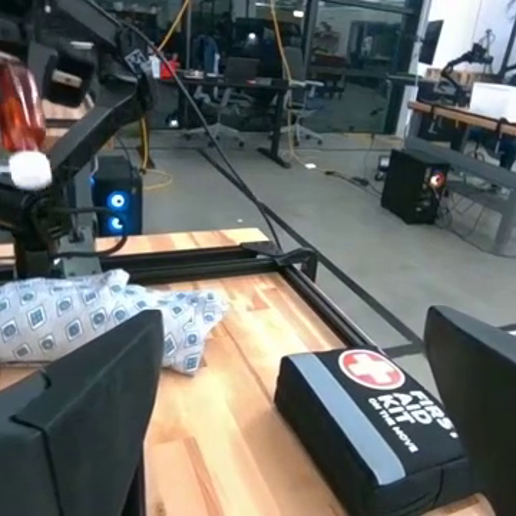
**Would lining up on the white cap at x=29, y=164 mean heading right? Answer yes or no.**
No.

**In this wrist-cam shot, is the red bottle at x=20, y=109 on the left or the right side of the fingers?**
Left, judging by the image.

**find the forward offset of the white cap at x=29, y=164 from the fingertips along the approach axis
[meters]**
About 0.279 m along the axis.

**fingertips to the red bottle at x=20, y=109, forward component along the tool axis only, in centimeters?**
30.6 cm ahead.

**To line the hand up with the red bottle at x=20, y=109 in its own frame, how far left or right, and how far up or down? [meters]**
It's 0.212 m to the left and 0.034 m up in the gripper's frame.

